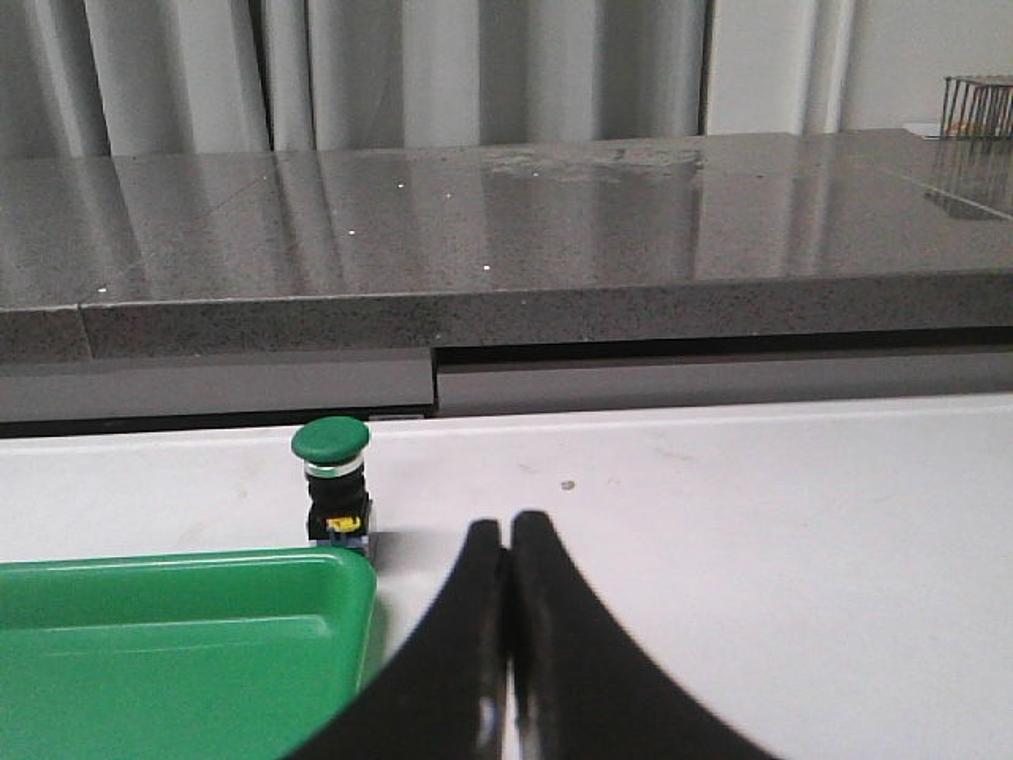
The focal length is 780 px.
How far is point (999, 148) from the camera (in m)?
0.928
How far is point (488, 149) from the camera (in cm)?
105.4
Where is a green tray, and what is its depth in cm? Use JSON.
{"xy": [187, 656], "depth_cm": 36.1}
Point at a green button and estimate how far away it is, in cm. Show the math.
Position in the image: (325, 442)
Edges: (292, 440), (368, 440)
Size in pixels = 368 − 292 = 76 px
Physical size ≈ 3.7 cm
Distance = focal length × physical size / size in pixels = 780 × 3.7 / 76 = 38.0 cm
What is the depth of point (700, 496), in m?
0.461
